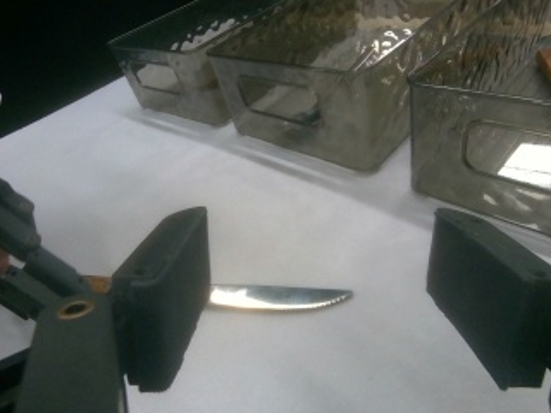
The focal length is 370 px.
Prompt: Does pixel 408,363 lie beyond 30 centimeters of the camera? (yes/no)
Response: no

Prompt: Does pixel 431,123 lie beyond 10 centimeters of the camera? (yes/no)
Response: yes

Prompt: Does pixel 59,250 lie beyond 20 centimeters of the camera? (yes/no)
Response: yes

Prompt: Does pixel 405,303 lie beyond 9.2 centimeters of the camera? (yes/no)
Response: yes

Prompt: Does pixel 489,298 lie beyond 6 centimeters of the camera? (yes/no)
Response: yes

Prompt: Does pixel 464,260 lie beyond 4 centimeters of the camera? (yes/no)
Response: yes

